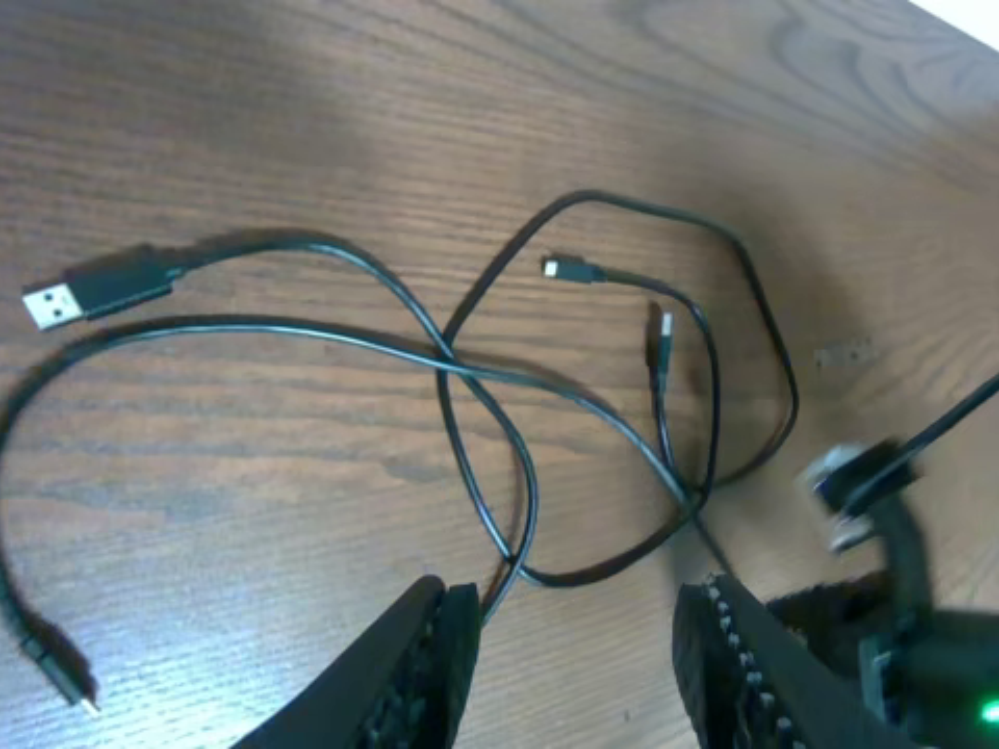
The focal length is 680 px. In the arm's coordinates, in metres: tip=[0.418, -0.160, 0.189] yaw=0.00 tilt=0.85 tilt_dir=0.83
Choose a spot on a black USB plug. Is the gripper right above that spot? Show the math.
Black USB plug: pixel (123, 279)
Going straight down, the gripper lands at: (572, 614)
Gap right in the image ≈ -0.046 m
Gap up in the image ≈ 0.083 m
Image right, in the arm's axes = (cos(yaw), sin(yaw)) = (cos(0.00), sin(0.00)) = (1.000, 0.000)
Image up, in the arm's axes = (-sin(yaw), cos(yaw)) = (0.000, 1.000)
Move = gap right × image right + gap up × image up = -0.046 × (1.000, 0.000) + 0.083 × (0.000, 1.000) = (-0.046, 0.083) m
Goal = tip + move = (0.418, -0.160) + (-0.046, 0.083) = (0.372, -0.077) m
Length of the move = √((-0.046)² + 0.083²) = 0.095 m
Lined up (within 0.02 m)? 0.095 ≥ 0.02, so no
